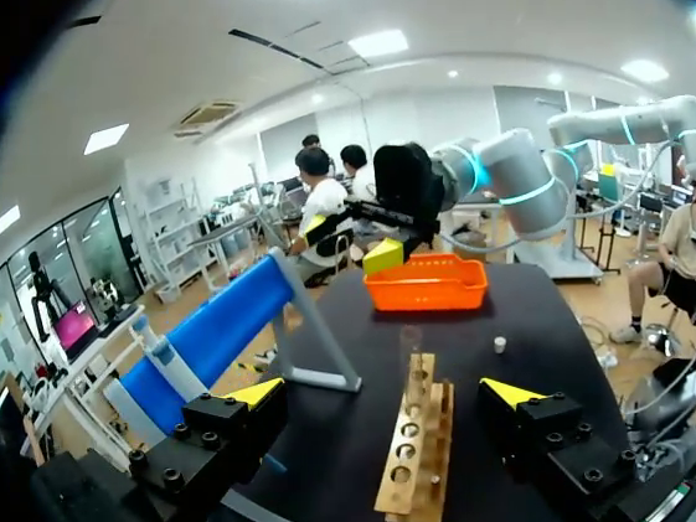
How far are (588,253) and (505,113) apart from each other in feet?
11.387

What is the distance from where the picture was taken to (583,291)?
1521 millimetres

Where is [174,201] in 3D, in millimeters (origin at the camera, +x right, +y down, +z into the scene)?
(-3083, -1110, 3839)

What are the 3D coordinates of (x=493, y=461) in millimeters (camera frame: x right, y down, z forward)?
(186, 266, 233)

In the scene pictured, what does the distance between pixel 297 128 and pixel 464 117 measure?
362.1cm

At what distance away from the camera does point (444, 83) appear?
12.819 ft

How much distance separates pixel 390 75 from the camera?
3.374m

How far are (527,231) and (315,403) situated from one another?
1.485ft

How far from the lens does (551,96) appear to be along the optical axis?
3.360 metres

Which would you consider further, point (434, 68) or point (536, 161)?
point (434, 68)

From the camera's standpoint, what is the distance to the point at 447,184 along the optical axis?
341 mm

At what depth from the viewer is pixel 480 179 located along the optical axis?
0.374m

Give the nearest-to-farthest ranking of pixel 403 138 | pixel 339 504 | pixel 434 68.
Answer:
pixel 339 504
pixel 434 68
pixel 403 138

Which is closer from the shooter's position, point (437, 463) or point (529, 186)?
point (437, 463)

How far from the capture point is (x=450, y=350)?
1.529ft

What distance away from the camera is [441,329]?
1.745 ft

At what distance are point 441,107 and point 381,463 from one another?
5462 millimetres

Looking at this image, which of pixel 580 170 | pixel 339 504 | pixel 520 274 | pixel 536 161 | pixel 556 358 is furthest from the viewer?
pixel 520 274

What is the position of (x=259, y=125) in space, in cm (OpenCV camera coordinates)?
(-200.3, -300.0, 505.8)

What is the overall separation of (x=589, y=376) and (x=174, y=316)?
3827 millimetres

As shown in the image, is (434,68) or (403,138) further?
(403,138)

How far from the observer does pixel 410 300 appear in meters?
0.609

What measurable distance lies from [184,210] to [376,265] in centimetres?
513.9
